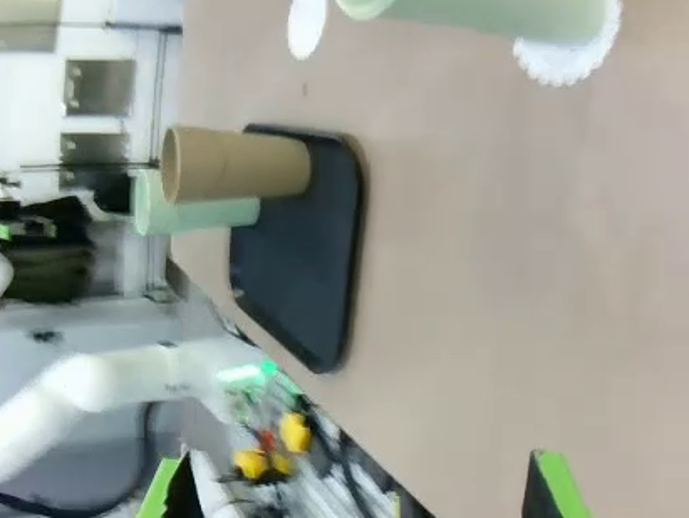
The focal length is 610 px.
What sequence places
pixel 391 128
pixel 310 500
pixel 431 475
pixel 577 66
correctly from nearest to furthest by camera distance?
pixel 577 66 < pixel 431 475 < pixel 391 128 < pixel 310 500

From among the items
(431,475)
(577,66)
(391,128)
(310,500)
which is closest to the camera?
(577,66)

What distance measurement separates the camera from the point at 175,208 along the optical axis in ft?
2.457

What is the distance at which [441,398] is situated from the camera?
1.638 ft

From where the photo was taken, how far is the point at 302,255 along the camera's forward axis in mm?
714

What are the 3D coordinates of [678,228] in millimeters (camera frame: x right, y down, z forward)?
(191, -21, 313)

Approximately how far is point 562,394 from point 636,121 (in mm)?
187

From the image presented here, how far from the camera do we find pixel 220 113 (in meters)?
0.956

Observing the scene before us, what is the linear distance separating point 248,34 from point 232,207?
0.273 metres

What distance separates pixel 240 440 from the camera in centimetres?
121.9

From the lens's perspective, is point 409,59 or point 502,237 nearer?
point 502,237

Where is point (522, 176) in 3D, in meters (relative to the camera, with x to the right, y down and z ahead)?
(0.126, -0.060, 0.419)

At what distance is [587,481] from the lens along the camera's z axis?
36.5cm

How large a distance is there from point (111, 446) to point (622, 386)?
5132 mm

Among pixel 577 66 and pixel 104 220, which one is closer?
pixel 577 66

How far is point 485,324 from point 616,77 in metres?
0.208

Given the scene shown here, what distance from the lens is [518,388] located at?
1.393ft

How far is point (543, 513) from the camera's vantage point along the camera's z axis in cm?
11.5

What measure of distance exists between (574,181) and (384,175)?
8.73 inches

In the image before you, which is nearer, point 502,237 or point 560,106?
point 560,106

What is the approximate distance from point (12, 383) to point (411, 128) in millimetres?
4282

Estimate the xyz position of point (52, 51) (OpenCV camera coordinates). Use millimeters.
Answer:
(-2052, -1511, 3809)

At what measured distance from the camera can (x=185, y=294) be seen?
13.718ft
